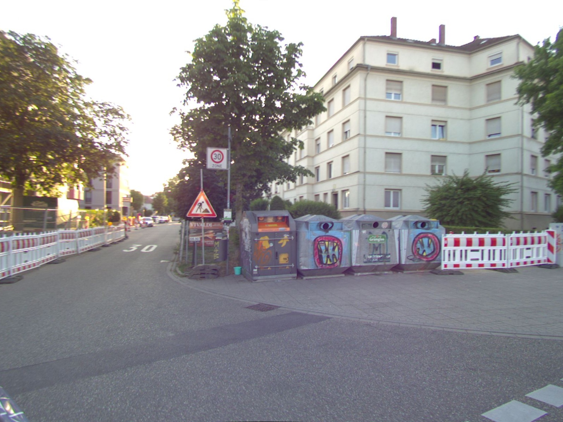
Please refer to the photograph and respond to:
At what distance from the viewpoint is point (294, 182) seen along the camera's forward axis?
1189 cm

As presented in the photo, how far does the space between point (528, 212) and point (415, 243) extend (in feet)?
84.0

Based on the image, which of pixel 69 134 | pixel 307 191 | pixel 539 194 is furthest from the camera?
pixel 307 191

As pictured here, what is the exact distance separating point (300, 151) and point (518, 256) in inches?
294

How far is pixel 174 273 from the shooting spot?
1113cm

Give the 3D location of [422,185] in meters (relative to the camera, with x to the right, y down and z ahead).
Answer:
(12.02, -2.15, 30.51)

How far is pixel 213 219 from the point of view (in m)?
9.86

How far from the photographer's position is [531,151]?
3017 centimetres

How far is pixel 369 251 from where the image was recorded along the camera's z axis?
9.69 metres

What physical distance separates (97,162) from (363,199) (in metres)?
19.9

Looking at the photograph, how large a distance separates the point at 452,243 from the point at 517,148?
24.0 meters

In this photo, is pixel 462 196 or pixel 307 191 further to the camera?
pixel 307 191

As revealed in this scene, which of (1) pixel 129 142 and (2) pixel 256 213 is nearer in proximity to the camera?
(2) pixel 256 213

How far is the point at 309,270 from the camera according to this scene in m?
9.17

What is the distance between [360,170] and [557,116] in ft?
44.9

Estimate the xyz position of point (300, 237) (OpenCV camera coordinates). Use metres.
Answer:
(0.48, 0.68, 9.04)

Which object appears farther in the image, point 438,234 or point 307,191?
point 307,191

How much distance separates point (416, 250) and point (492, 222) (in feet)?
33.0

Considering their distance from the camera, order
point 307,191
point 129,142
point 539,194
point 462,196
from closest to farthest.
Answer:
point 462,196 < point 129,142 < point 539,194 < point 307,191

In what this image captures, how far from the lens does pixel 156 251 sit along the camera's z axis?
18.6 meters

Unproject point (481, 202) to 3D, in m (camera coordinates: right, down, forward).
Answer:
(9.79, -0.40, 17.64)

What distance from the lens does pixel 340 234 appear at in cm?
937

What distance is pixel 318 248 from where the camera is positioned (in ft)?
30.1
